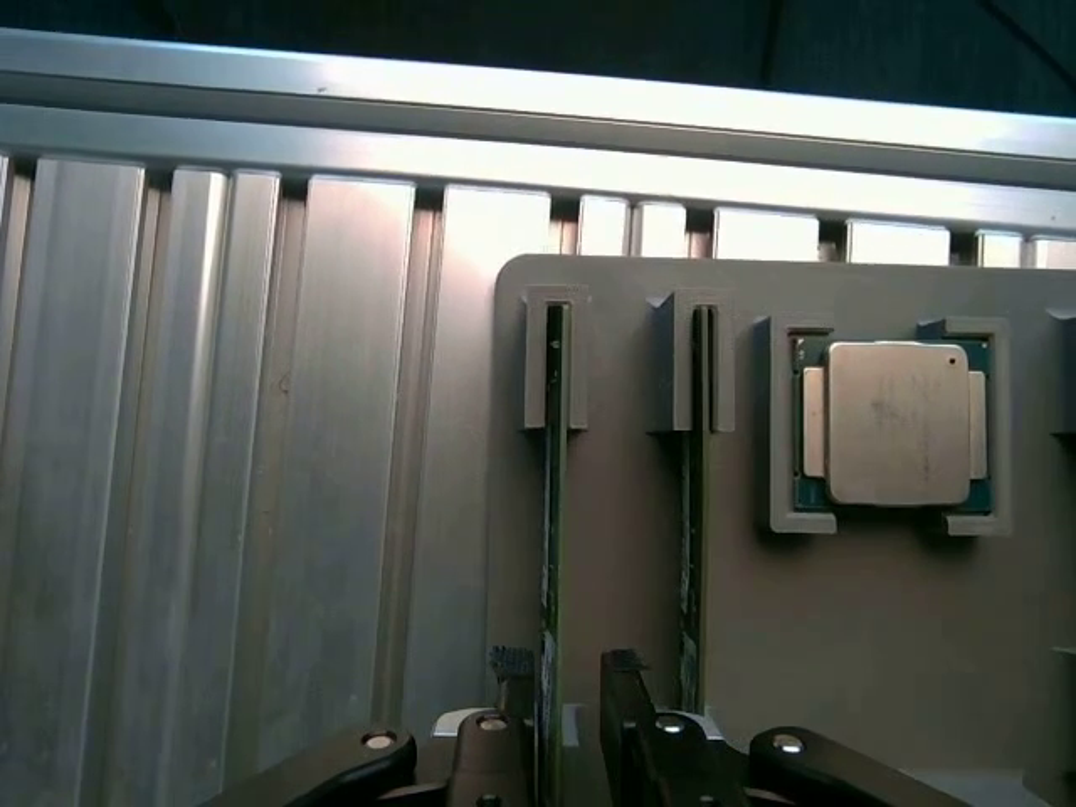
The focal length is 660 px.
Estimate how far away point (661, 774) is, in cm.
9.1
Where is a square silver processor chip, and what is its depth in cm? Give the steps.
Pixel: (898, 419)
Opposite edges: (898, 343), (898, 506)
Apparent size = 506 - 343 = 163 px
Physical size ≈ 4.2 cm
Distance from the camera = focal length · physical size / apparent size = 660 · 4.2 / 163 = 17.0 cm
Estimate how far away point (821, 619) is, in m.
0.182
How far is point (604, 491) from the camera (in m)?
0.183
